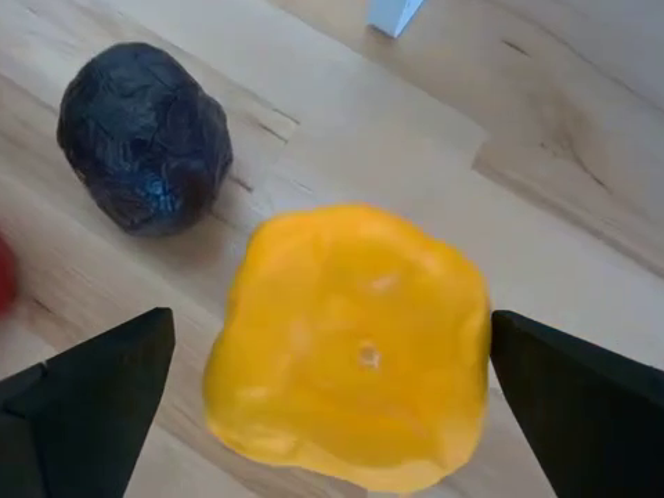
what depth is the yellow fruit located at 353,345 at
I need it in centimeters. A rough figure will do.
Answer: Somewhere near 10 cm.
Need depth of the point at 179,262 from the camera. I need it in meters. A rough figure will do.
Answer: Roughly 0.17 m.
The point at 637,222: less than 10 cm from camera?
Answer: No
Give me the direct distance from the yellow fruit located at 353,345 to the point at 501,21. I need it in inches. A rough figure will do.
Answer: My estimate is 7 in.
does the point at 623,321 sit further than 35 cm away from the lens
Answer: No
